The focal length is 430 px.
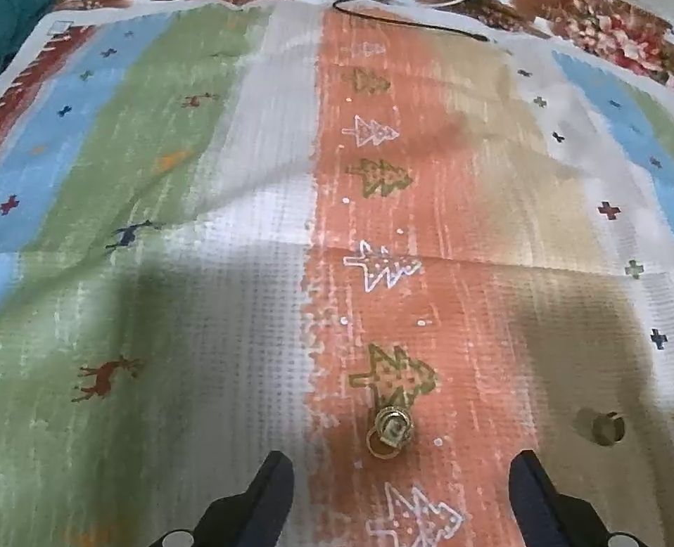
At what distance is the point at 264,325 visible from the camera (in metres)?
0.212

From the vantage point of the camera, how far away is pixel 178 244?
229mm

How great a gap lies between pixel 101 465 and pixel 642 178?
47.0cm

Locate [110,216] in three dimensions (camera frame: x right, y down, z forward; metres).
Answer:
(-0.143, -0.041, 0.246)

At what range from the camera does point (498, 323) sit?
226 millimetres

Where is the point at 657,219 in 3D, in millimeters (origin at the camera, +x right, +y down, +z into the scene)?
(276, -62, 305)

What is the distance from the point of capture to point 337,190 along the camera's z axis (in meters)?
0.260

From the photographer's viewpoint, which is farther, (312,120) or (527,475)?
(312,120)

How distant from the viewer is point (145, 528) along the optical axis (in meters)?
0.146

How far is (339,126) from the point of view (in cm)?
31.9

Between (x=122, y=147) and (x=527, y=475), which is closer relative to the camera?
(x=527, y=475)

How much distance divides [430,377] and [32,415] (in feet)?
0.667

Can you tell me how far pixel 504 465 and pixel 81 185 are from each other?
31.4cm

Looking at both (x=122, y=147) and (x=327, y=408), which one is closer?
(x=327, y=408)

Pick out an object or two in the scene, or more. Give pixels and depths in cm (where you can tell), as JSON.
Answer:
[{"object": "gold ring", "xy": [390, 433]}, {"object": "brown floral sheet", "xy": [625, 38], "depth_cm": 61.0}]

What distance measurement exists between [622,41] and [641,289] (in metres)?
0.657

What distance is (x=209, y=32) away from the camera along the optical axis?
411 millimetres

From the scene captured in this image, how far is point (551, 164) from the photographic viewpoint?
329mm
